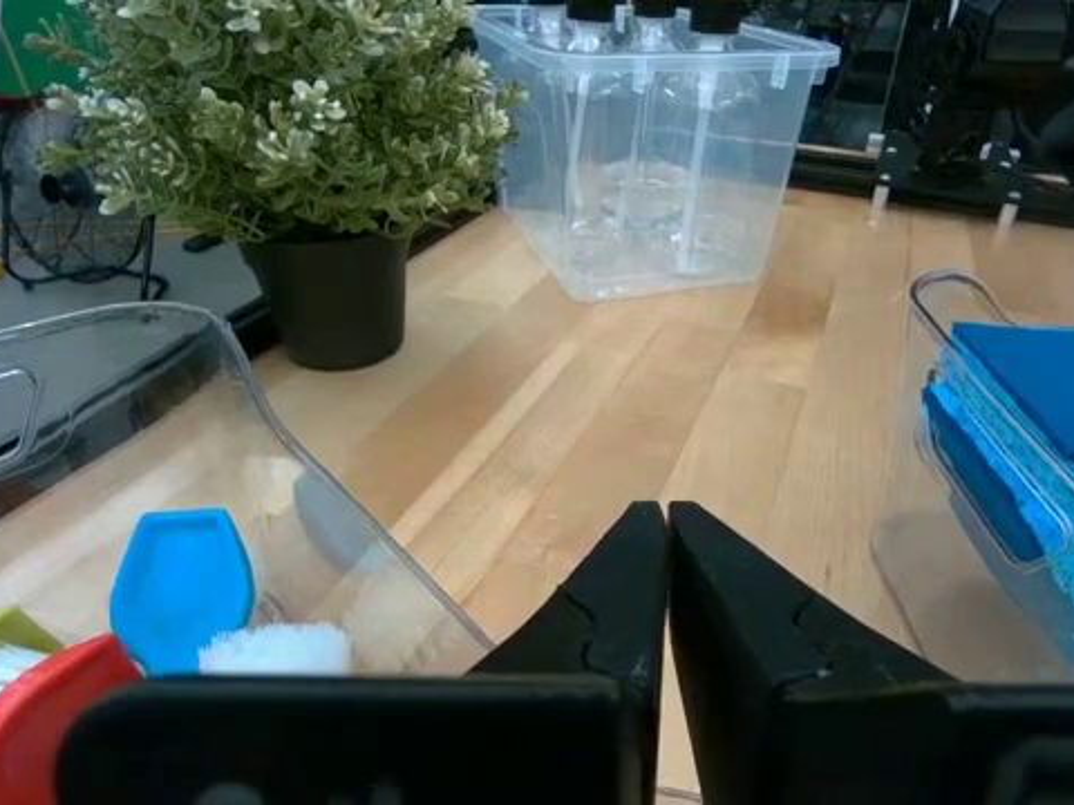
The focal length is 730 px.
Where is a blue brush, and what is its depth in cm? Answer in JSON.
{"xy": [182, 593], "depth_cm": 22.0}
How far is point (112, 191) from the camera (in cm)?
27.9
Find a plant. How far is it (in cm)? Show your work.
Location: (296, 119)
Edges: (81, 120), (509, 120)
Span in pixels = 509 − 81 = 428 px
Real span ≈ 17.4 cm
Distance from the camera = focal length × real span / span in pixels = 730 × 17.4 / 428 = 29.7 cm
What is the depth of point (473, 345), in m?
0.422
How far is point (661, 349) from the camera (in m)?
0.426
